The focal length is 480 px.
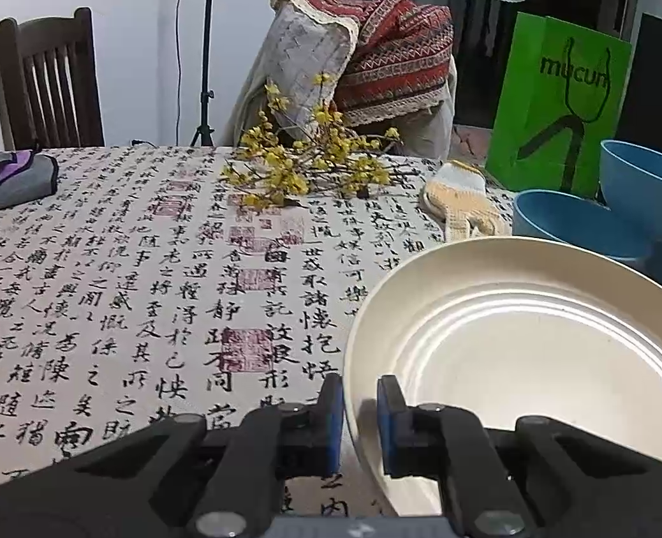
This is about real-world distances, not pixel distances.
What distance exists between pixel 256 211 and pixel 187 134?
1410mm

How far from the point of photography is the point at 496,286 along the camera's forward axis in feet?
0.71

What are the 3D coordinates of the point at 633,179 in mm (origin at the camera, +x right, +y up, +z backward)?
(277, 83, -370)

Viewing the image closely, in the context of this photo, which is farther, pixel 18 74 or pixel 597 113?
pixel 18 74

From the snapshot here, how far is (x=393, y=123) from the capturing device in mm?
1249

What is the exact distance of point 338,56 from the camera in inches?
37.72

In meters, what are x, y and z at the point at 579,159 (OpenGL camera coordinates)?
(0.385, 0.171, -0.659)

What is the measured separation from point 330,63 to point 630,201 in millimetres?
750

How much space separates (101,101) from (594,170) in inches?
51.93

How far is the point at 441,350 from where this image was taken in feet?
0.62

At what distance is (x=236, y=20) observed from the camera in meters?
1.60

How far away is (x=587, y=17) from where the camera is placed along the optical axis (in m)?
3.12

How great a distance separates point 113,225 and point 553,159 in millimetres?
611

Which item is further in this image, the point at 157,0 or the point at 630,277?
the point at 157,0

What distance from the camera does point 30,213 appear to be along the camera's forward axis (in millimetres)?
490

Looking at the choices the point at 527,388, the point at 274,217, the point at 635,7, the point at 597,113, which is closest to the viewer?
the point at 527,388

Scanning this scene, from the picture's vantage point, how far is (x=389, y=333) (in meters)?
0.18
